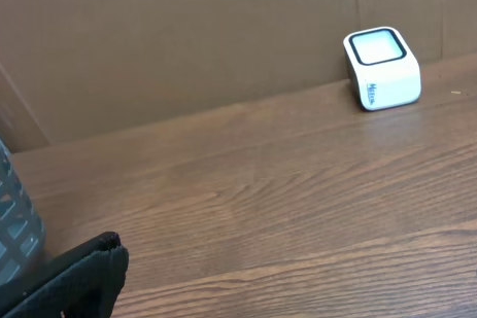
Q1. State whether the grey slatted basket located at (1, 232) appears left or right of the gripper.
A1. From what I can see, left.

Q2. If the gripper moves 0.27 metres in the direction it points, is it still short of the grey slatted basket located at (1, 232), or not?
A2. no

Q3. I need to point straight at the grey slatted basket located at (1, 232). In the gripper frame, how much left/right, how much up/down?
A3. You'd move 0.243 metres left and 0.127 metres down.

